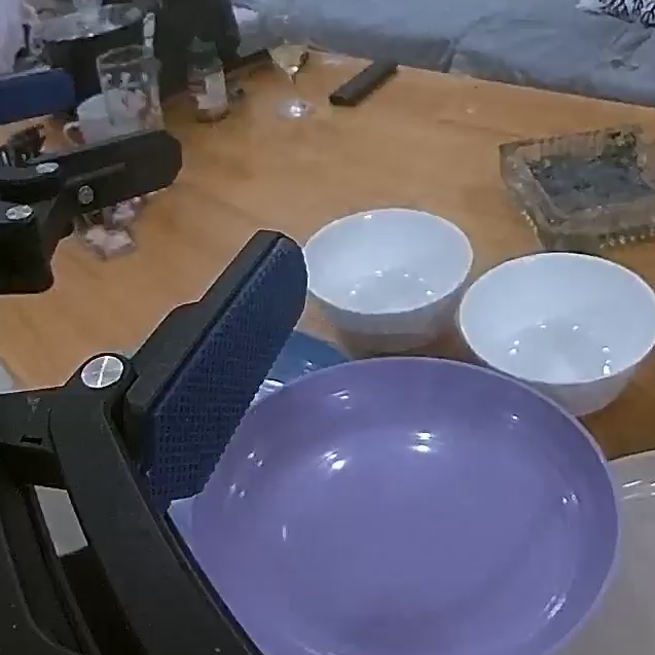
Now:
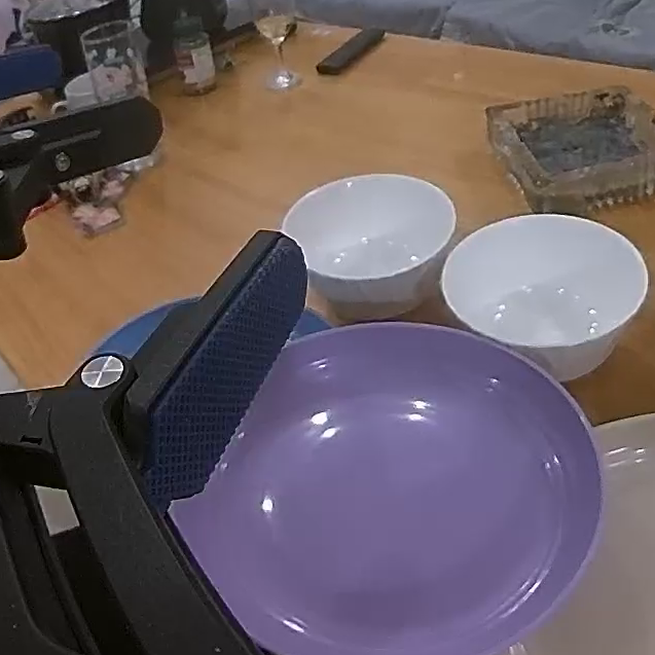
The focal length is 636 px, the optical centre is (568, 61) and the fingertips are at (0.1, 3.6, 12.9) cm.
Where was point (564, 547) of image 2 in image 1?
[580, 578]
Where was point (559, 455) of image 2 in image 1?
[575, 489]
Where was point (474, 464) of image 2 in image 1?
[488, 496]
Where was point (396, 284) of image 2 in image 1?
[412, 318]
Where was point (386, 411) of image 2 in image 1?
[399, 443]
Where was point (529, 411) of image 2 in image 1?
[543, 445]
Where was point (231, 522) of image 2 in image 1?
[245, 546]
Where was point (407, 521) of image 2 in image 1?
[421, 551]
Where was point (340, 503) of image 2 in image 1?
[354, 532]
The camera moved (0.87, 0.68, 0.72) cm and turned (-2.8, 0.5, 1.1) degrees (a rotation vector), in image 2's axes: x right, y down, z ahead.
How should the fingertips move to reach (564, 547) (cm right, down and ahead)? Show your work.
In image 1: (580, 578)
Lens distortion: too large to triangulate
Depth by eye ~ 22.1 cm
Right of the camera ~ -0.2 cm
Down from the camera ~ 21.6 cm
From the fingertips = (right, down, depth) - fingertips = (-0.2, 21.6, 22.1) - (0.1, 3.6, 12.9) = (-0.3, 18.0, 9.2) cm
Between the fingers? no
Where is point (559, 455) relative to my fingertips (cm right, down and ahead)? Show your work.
In image 1: (575, 489)
Lens distortion: too large to triangulate
Depth by eye ~ 26.1 cm
Right of the camera ~ -0.4 cm
Down from the camera ~ 18.8 cm
From the fingertips = (right, down, depth) - fingertips = (-0.4, 18.8, 26.1) - (0.1, 3.6, 12.9) = (-0.5, 15.2, 13.2) cm
Between the fingers? no
